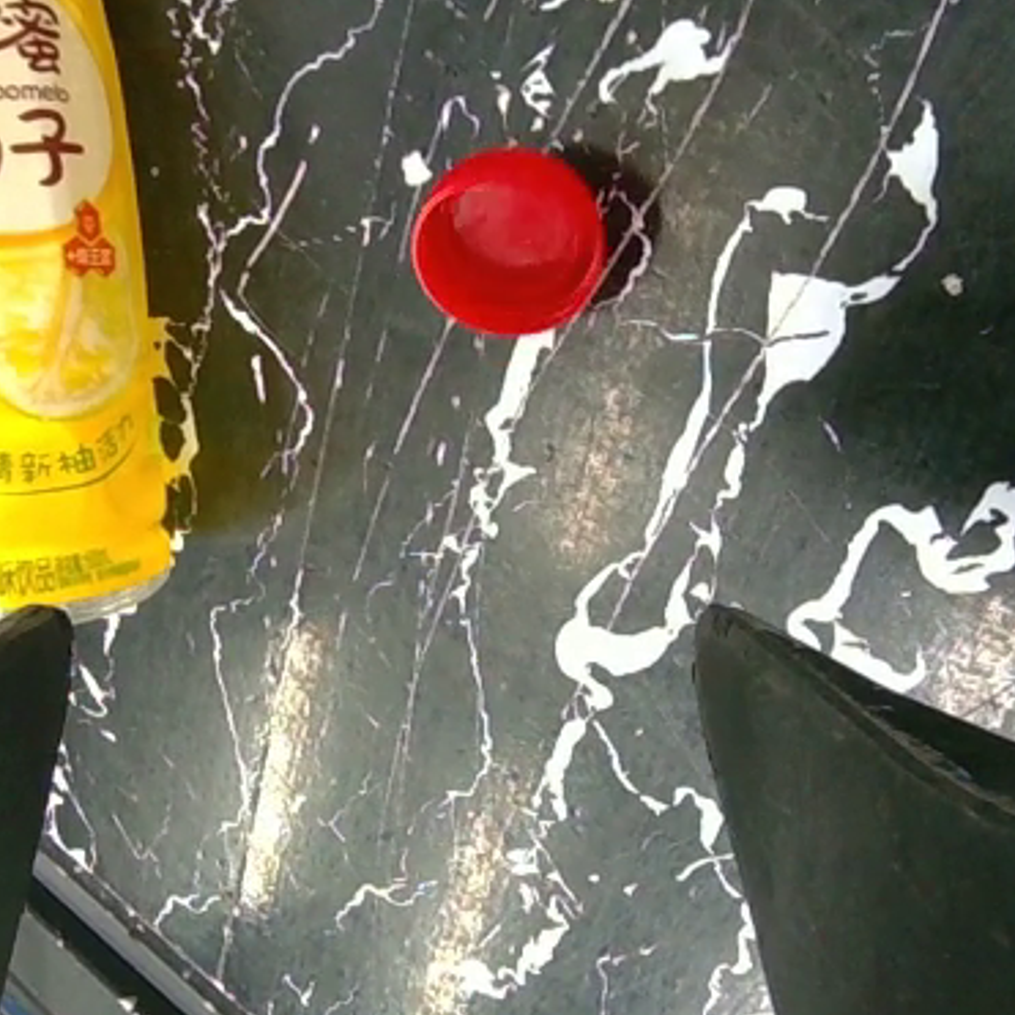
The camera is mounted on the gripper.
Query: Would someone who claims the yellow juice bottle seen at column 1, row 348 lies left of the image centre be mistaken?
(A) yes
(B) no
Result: (B)
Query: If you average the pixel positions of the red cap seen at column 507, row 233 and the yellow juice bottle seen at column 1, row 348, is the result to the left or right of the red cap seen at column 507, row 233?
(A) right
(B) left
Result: (B)
